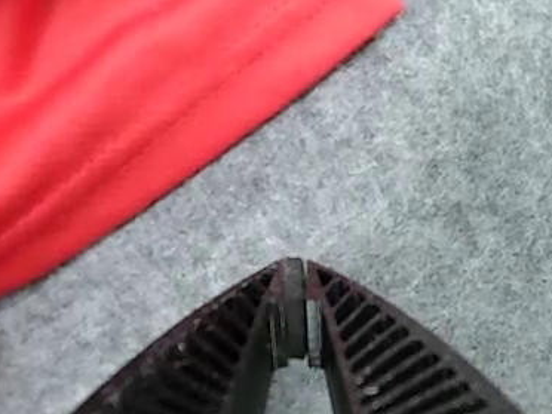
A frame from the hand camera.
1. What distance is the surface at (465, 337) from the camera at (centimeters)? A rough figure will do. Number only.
17
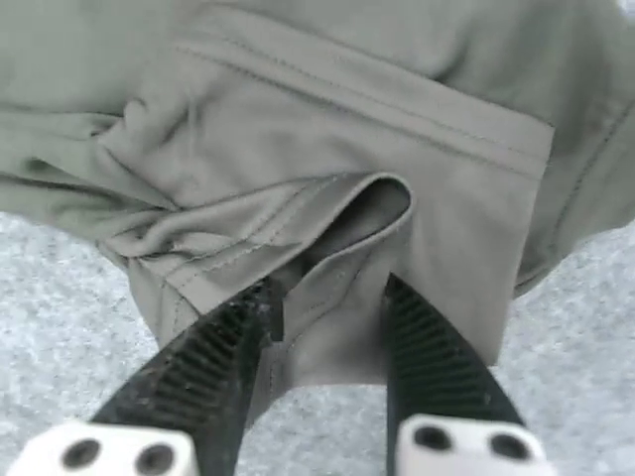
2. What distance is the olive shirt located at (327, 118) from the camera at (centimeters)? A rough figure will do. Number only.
13
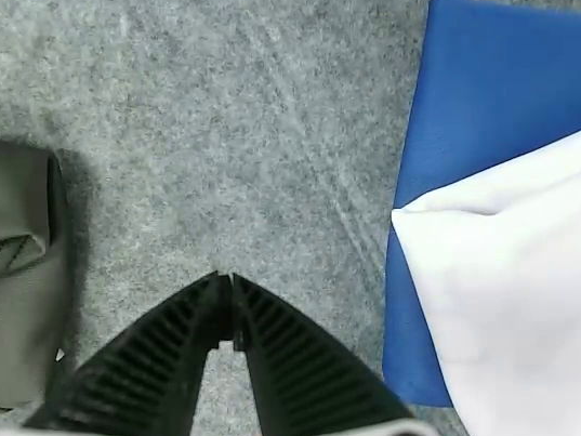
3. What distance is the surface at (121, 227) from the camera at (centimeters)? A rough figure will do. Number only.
23
